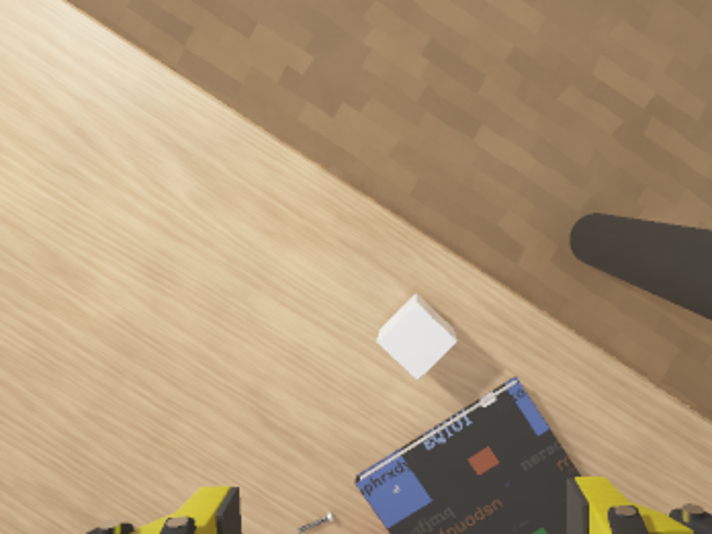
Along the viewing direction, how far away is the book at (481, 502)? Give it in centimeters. Close to 45 cm.
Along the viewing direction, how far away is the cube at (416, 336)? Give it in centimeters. Close to 41 cm.
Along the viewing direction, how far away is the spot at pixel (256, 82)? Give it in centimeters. Close to 107 cm.
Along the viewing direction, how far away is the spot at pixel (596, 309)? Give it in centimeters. Close to 107 cm.
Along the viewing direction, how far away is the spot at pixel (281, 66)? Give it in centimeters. Close to 106 cm.
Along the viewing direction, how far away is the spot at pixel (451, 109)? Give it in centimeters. Close to 104 cm.
